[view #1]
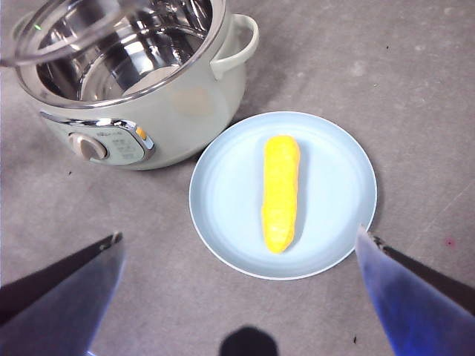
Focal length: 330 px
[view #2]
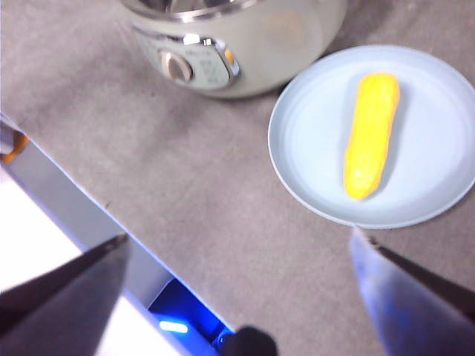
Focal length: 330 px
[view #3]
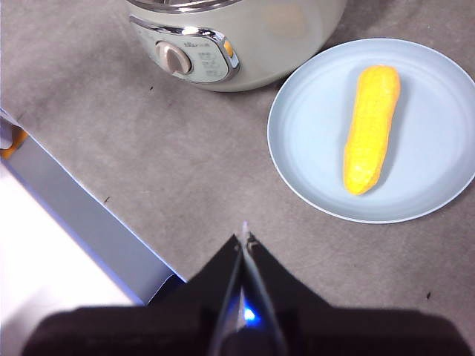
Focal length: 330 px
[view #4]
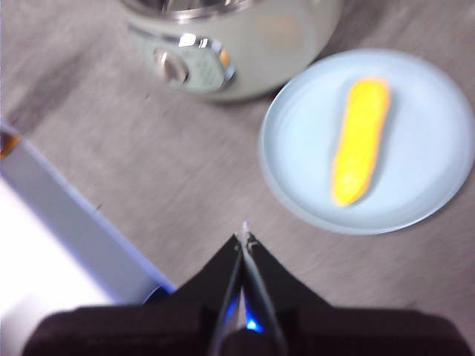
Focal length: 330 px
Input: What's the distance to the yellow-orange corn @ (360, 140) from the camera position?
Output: Along the camera's viewing axis, the yellow-orange corn @ (360, 140) is 323 millimetres out.
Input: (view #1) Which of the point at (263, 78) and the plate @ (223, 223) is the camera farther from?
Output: Of the point at (263, 78) and the plate @ (223, 223), the one with the larger depth is the point at (263, 78).
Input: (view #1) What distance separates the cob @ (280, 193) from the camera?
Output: Looking through the camera, the cob @ (280, 193) is about 345 millimetres away.
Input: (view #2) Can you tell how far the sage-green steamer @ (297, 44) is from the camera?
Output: The range from the camera to the sage-green steamer @ (297, 44) is 336 millimetres.
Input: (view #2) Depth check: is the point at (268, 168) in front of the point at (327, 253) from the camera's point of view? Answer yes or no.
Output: no
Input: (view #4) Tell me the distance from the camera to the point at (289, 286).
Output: Measured from the camera, the point at (289, 286) is 89 millimetres away.
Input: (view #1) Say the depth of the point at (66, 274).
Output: The depth of the point at (66, 274) is 75 millimetres.
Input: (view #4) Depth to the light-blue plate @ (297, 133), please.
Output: The distance from the camera to the light-blue plate @ (297, 133) is 374 millimetres.
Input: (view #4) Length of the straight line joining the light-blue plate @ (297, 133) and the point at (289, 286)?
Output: The segment joining the light-blue plate @ (297, 133) and the point at (289, 286) has a length of 299 millimetres.
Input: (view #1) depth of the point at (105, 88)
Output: From the look of it, the point at (105, 88) is 437 millimetres from the camera.
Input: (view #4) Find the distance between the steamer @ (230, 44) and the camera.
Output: The distance from the camera to the steamer @ (230, 44) is 312 millimetres.
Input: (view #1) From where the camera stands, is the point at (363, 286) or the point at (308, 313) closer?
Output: The nearer to the camera, of the point at (363, 286) and the point at (308, 313), is the point at (308, 313).
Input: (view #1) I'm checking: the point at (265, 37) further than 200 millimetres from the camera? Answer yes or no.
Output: yes
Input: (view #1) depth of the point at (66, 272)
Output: Seen from the camera, the point at (66, 272) lies at a depth of 76 millimetres.
